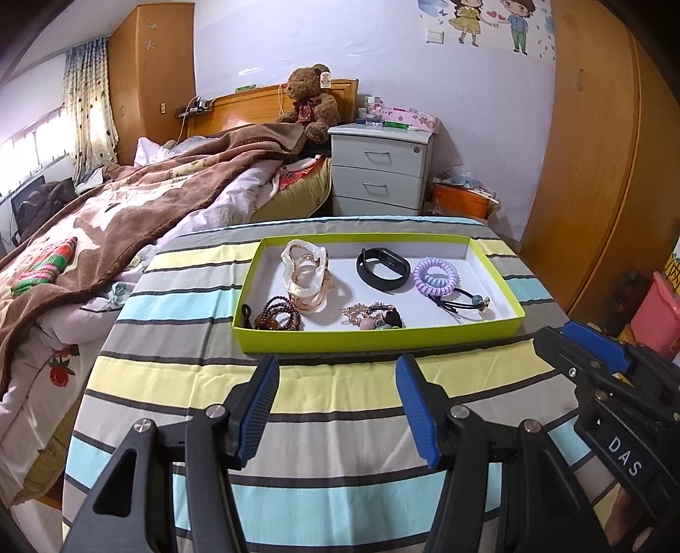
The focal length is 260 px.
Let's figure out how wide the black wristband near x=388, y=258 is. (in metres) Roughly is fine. 0.06 metres, roughly.
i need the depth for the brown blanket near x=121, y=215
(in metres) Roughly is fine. Close to 0.56 metres.
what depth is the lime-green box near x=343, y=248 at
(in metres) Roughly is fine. That's 0.32 metres.
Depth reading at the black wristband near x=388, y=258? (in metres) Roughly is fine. It's roughly 0.30 metres from the lens.
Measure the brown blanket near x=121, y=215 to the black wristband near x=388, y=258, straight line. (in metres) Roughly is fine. My estimate is 0.78 metres.
